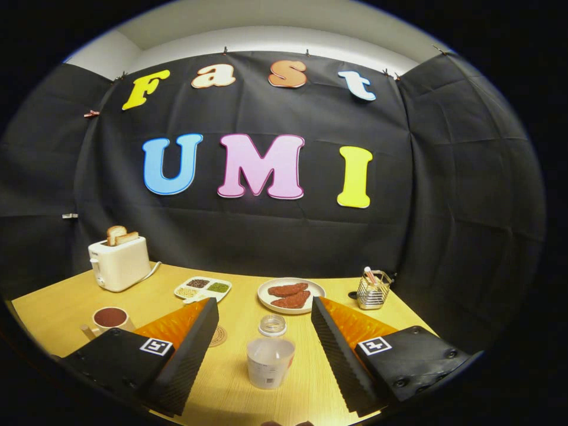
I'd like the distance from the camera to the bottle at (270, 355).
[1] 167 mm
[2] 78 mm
1
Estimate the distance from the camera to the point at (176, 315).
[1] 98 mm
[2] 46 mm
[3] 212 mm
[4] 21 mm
1
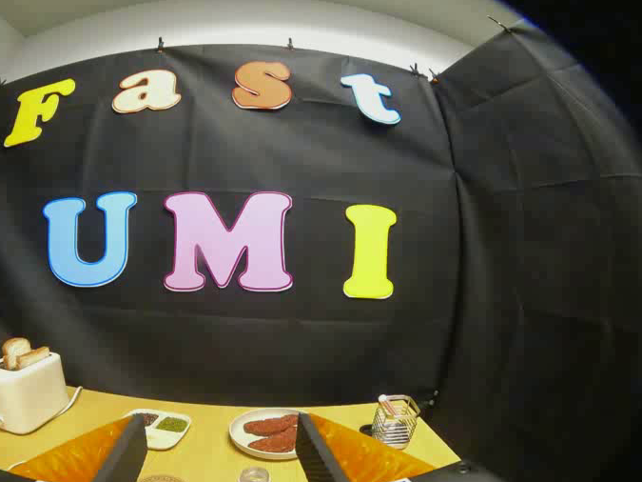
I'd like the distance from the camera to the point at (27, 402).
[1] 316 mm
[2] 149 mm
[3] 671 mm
1
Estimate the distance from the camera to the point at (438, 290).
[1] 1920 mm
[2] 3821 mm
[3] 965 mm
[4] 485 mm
3
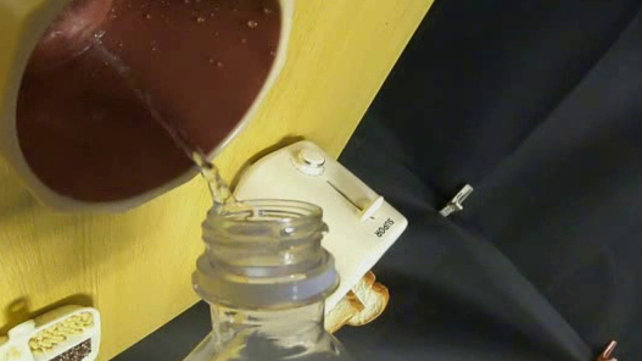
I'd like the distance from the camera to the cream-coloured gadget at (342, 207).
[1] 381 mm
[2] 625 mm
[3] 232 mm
1
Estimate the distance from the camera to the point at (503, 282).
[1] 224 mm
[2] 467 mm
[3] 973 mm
3
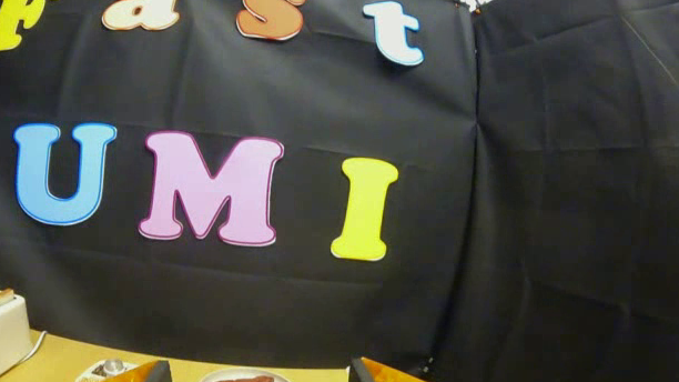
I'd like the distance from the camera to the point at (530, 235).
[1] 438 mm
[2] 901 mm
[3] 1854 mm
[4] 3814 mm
2
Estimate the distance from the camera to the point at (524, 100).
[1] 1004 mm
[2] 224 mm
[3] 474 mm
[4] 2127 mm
1
